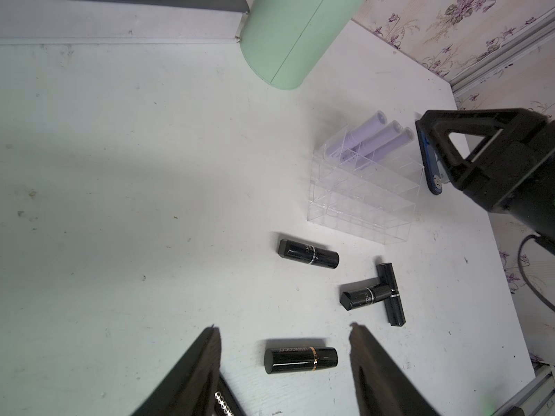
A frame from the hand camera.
Prompt: If I'm looking through this camera, how far away is pixel (173,110)? Tell me briefly.
Response: Looks like 250 millimetres.

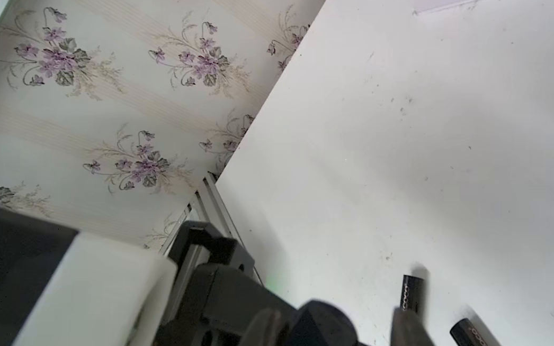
Prompt: If I'm looking through this camera, how far away is pixel (91,207)? Tell me briefly.
Response: Looks like 706 millimetres.

